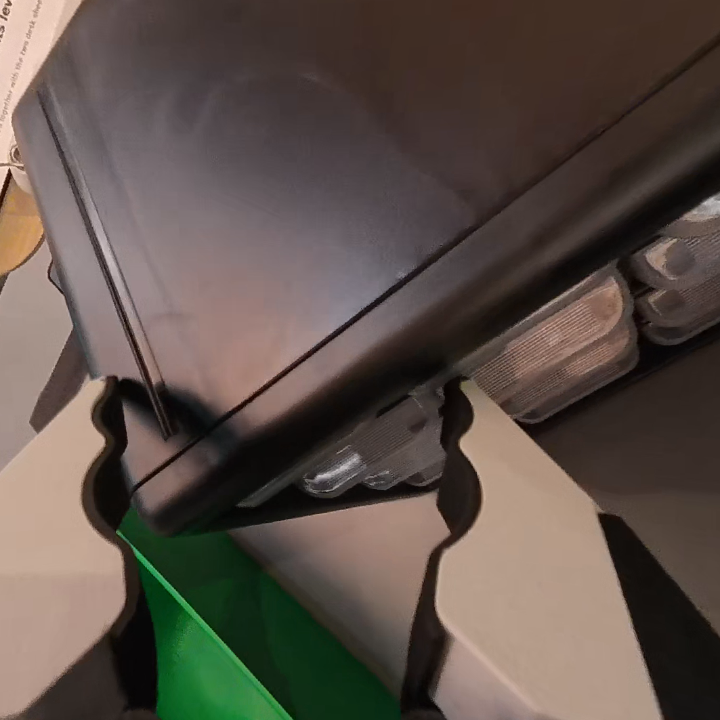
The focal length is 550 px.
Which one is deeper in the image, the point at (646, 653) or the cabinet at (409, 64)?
cabinet at (409, 64)
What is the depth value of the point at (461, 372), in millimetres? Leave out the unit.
129
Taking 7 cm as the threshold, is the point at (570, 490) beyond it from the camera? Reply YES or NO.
YES.
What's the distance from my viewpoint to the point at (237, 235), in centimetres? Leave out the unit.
13.3
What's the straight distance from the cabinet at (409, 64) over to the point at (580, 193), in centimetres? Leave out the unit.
4.4
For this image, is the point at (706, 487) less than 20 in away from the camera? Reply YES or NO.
YES.
